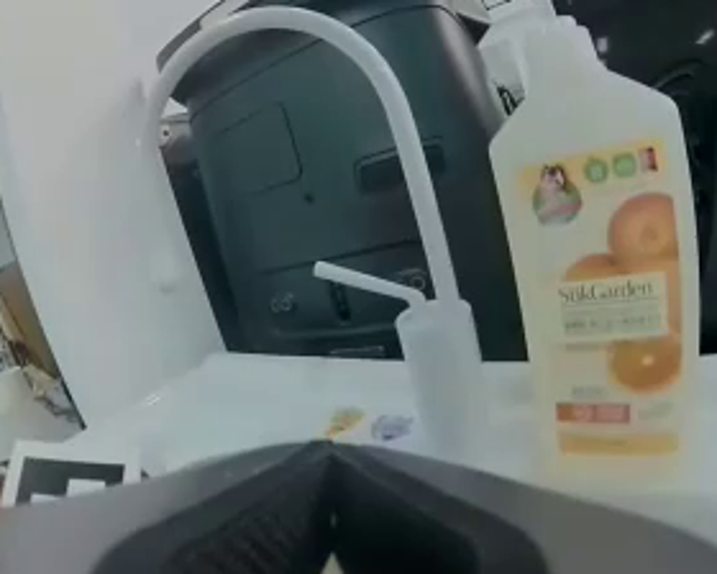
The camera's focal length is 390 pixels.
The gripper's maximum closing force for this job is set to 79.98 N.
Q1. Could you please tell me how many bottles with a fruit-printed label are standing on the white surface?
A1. Just one.

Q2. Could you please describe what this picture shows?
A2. A dark gripper reaches in from the bottom towards a white surface holding a small white bottle with a bent spout and a larger bottle with a fruit label, with a curved white tube and a large black case or machine behind them.

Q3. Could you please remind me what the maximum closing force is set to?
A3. The maximum closing force is set to 79.98 N.

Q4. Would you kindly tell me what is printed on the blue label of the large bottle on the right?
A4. The label is actually mostly pale yellow and orange rather than blue, and it shows oranges along with the name SökGarden.

Q5. Which one's nearer, the spot at x=462, y=321 or the spot at x=277, y=131?
A5. The spot at x=462, y=321.

Q6. What's the z-distance of the bottle at x=592, y=257 from the camera?
A6. 0.176 metres.

